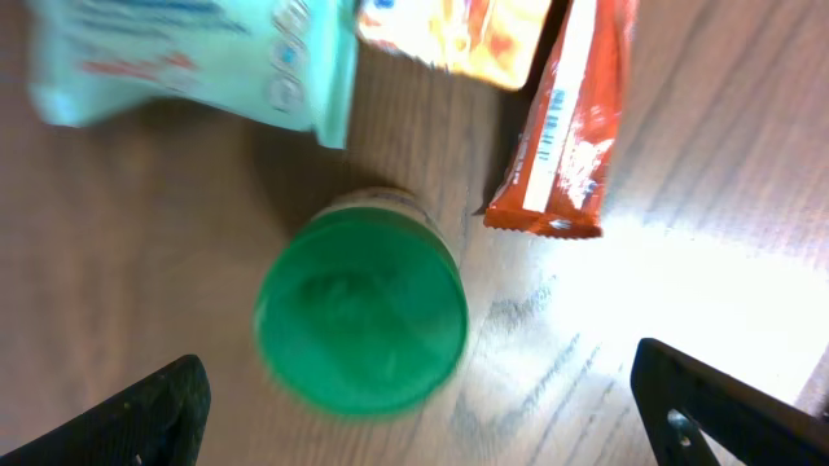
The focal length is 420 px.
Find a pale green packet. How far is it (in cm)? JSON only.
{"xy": [254, 57], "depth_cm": 16.1}
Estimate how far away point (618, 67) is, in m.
0.165
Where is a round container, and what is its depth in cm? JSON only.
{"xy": [360, 317], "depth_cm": 13.1}
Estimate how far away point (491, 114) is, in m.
0.197
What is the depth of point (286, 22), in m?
0.160
